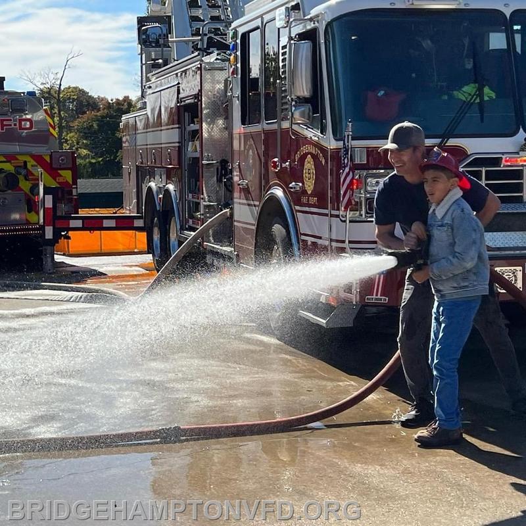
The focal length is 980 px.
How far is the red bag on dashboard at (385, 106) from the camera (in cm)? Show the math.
Endpoints: (365, 97), (405, 97)
Real size ≈ 28.3 cm
Size in pixels = 405 − 365 = 40 px
Distance from the camera = focal length × real size ÷ size in pixels = 980 × 28.3 ÷ 40 = 693.4 cm
